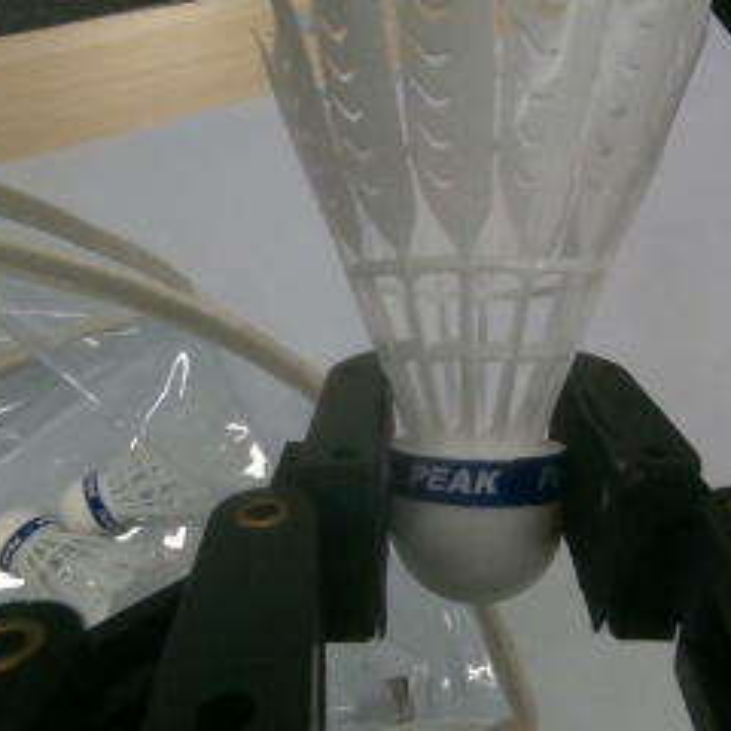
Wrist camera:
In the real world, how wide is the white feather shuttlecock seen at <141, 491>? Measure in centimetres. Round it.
Probably around 3cm.
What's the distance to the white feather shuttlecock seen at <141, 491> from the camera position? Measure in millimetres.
I'd say 285mm.
